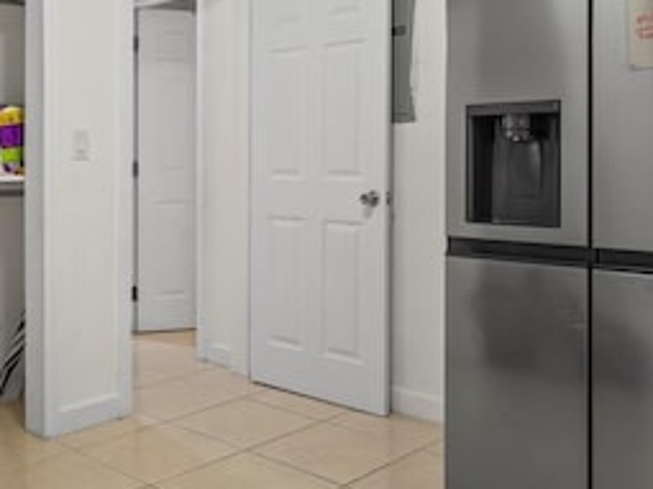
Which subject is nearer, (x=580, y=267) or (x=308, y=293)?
(x=580, y=267)

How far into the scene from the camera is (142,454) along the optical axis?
3.10 metres

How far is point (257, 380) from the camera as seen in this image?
4.11 meters

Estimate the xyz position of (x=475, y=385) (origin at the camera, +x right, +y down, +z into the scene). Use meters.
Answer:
(0.41, 0.39, 2.43)

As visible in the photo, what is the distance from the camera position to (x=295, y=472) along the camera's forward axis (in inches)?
118

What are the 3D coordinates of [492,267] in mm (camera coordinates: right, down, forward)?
(452, 56, 2360)

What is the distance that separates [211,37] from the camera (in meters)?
4.27

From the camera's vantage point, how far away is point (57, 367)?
3236mm

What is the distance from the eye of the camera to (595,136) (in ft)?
7.09

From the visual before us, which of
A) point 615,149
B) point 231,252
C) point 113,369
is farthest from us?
point 231,252

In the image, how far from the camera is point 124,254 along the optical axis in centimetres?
344

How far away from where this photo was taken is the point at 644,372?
6.99ft

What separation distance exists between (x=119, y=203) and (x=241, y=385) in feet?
3.95

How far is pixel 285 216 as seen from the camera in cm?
390

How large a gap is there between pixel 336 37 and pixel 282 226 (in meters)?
0.93

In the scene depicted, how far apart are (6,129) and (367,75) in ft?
5.21

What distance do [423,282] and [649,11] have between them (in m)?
1.77

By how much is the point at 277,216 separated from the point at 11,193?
4.11ft

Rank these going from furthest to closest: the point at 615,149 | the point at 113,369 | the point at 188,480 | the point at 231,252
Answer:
the point at 231,252 → the point at 113,369 → the point at 188,480 → the point at 615,149

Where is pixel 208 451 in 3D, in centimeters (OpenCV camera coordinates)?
(-46, 78, 316)

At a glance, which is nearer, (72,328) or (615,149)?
(615,149)

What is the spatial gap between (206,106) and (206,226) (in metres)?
0.67

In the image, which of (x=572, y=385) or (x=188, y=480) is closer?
(x=572, y=385)
